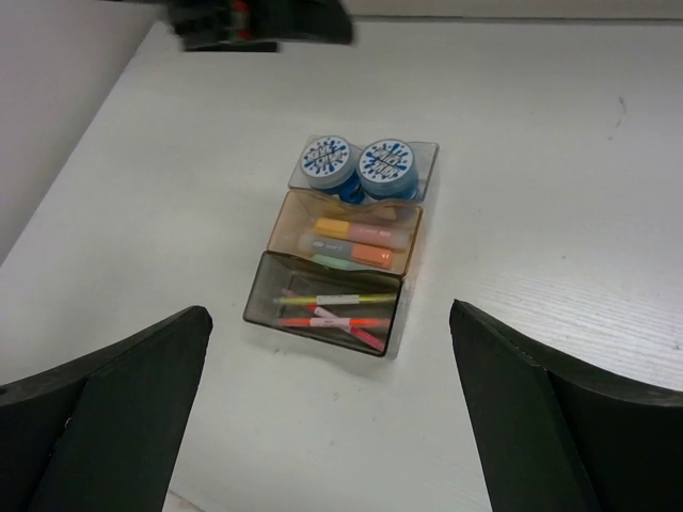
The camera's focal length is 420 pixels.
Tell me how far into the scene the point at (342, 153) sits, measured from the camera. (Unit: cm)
About 47.5 centimeters.

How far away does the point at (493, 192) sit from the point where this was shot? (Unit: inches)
About 19.0 inches.

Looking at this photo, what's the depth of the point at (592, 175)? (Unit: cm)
About 45.6 centimeters.

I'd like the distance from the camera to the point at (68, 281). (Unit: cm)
About 63.7 centimeters.

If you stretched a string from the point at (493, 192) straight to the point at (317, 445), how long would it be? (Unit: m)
About 0.339 meters.

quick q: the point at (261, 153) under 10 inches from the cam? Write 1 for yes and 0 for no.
0

